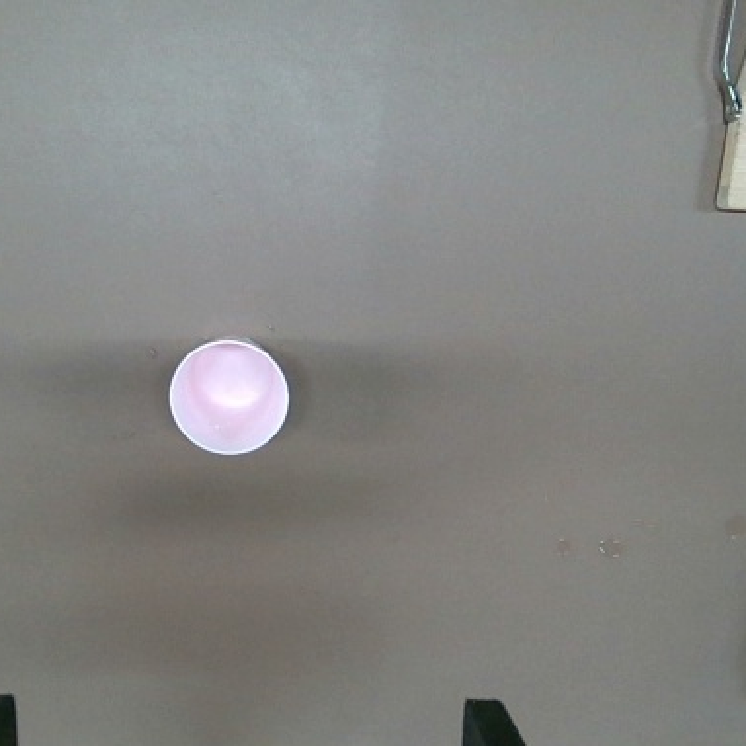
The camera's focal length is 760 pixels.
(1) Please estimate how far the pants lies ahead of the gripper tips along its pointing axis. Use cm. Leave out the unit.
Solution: Pants not visible
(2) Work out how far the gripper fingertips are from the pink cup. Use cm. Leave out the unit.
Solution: 41.3
